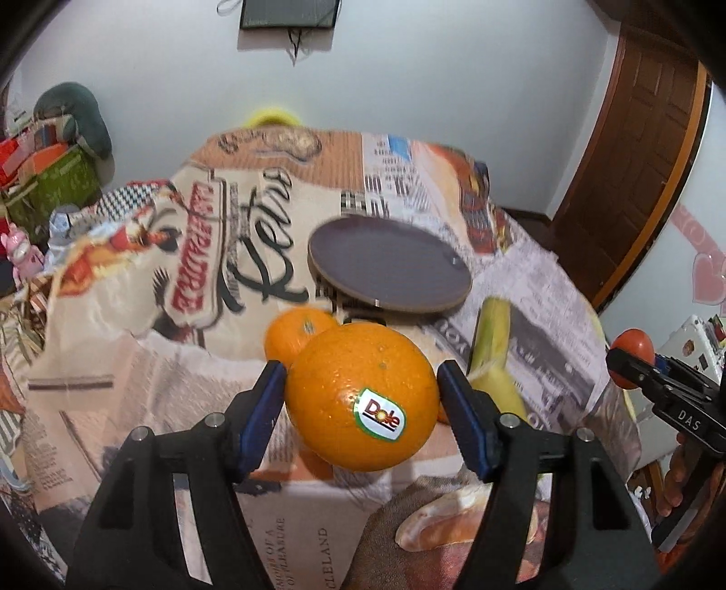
I'm trying to figure out how much farther back the spot at column 325, row 477 is than the spot at column 265, row 510. Any idea?

Roughly 2.9 cm.

What's the camera's distance to the spot at column 137, row 218?

Roughly 23.9 cm.

From the camera, how far is the spot at column 220, row 399?

Roughly 18.2 cm.

I want to know how far the spot at column 535, row 281 is from the camera.

Roughly 36.2 cm.

How far is the spot at column 503, row 220 from where the picture was taken?

Roughly 47.0 cm.

How far is the spot at column 503, row 220 away from the spot at column 535, row 281?

Roughly 16.1 cm.

